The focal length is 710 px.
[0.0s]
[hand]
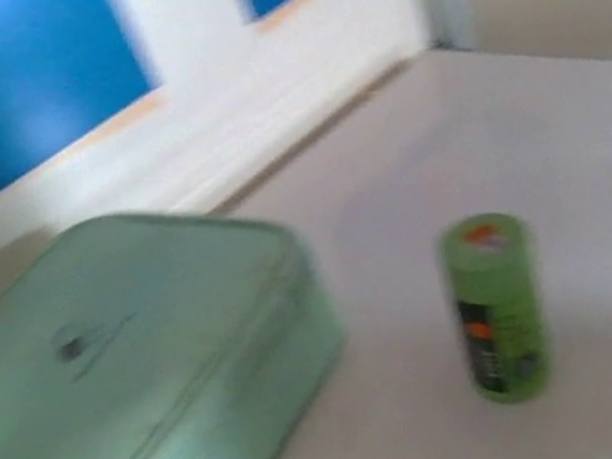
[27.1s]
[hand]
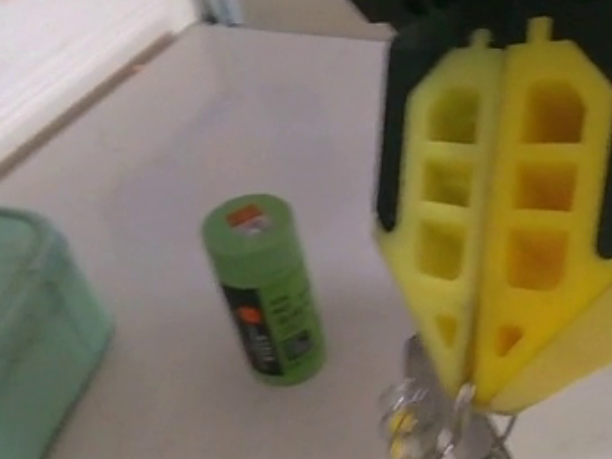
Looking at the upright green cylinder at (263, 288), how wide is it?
About 4.6cm
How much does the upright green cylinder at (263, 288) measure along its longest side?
About 11.3cm
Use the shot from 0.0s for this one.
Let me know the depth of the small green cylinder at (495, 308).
About 37.7cm
